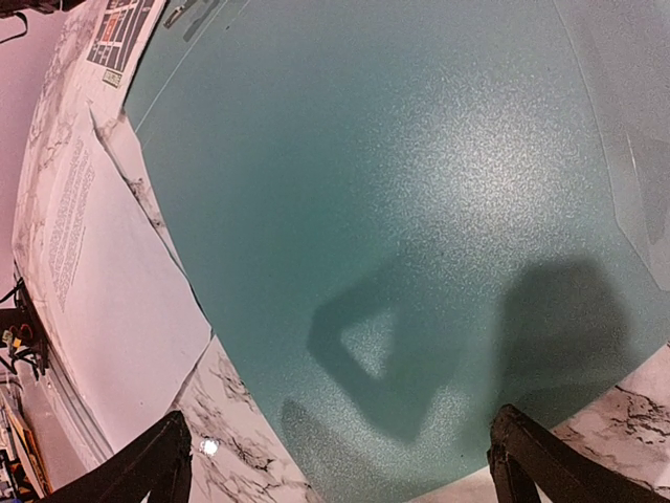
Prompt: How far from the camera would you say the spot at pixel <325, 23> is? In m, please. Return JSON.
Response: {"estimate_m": 0.133}

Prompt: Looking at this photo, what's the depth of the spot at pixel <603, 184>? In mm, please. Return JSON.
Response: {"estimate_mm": 83}

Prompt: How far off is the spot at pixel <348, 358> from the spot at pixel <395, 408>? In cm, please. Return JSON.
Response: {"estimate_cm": 2.5}

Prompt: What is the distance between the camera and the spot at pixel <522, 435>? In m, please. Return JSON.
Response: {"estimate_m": 0.074}

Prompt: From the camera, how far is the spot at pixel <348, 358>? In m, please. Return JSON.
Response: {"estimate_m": 0.124}

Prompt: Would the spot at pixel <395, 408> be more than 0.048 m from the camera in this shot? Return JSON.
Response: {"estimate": true}

